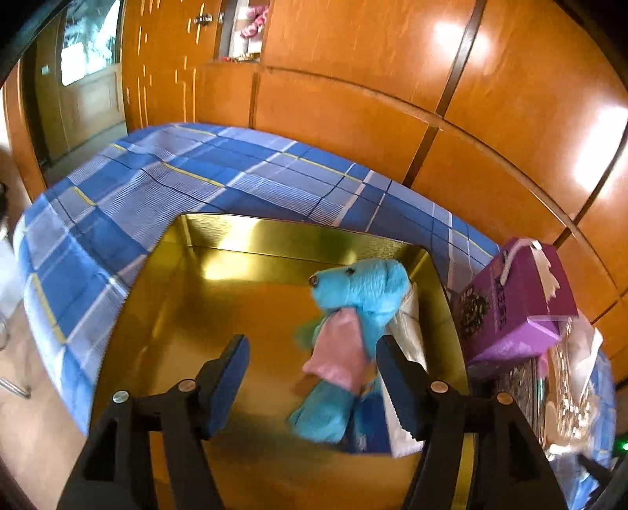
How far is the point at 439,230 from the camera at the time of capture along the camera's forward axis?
355 millimetres

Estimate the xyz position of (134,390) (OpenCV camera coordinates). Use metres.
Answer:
(-0.149, 0.098, 0.144)

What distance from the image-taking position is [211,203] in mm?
301

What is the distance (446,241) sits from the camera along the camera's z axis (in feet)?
1.124

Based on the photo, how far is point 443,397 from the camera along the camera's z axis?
6.4cm

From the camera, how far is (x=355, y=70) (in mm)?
318

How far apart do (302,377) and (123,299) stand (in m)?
0.193

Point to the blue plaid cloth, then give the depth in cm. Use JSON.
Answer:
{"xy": [129, 204], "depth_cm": 27.2}

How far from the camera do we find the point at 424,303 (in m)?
0.235

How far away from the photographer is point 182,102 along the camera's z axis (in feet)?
2.825

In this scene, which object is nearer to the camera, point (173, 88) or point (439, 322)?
point (439, 322)

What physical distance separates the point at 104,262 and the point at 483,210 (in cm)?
63.3

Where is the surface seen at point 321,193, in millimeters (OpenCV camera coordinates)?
(13, -121, 349)

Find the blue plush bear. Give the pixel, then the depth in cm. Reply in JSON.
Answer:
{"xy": [354, 310], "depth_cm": 17.3}

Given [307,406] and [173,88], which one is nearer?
[307,406]

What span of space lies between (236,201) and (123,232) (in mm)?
165

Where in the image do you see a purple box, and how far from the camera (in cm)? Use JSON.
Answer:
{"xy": [518, 310], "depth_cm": 13.6}

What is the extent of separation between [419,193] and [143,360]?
1.700ft

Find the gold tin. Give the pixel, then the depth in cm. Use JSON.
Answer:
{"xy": [220, 251], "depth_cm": 25.4}

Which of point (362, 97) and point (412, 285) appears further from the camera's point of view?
point (362, 97)

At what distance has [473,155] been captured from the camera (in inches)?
13.03
